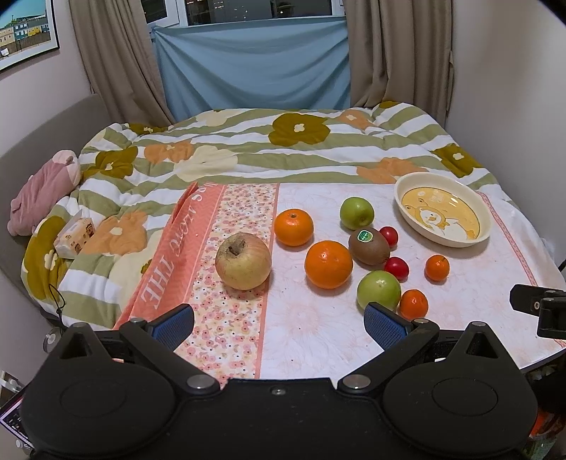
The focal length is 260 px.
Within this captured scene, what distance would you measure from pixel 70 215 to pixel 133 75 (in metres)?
0.972

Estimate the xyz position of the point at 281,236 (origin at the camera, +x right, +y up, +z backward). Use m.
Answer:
(0.003, 0.014, -0.385)

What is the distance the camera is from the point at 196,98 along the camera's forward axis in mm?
1437

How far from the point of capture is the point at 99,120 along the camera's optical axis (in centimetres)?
117.3

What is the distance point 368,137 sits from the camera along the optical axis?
937 millimetres

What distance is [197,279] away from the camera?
368 millimetres

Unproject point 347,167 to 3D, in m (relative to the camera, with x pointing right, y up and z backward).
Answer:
(0.236, 0.271, -0.865)

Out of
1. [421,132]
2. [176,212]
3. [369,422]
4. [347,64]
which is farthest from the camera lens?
[347,64]

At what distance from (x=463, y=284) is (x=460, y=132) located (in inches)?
53.52

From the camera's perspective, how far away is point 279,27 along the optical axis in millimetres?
1132

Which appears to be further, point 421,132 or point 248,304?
point 421,132

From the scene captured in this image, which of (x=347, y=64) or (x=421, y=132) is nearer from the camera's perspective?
(x=421, y=132)

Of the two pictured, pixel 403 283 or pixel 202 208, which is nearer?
pixel 403 283

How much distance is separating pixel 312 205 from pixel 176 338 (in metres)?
0.380

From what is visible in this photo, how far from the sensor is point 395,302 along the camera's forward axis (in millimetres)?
283

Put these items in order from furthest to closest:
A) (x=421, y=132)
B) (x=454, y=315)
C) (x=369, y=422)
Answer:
(x=421, y=132), (x=454, y=315), (x=369, y=422)

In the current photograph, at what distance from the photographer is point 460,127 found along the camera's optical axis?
1.141 metres

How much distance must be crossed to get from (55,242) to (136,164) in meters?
0.502

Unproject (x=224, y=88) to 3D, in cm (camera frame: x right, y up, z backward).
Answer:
(-33.7, 97.1, -139.8)

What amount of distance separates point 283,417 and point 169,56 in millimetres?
1797

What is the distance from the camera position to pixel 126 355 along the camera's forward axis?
0.085m

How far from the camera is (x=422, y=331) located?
0.087 meters

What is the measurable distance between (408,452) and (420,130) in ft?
4.310
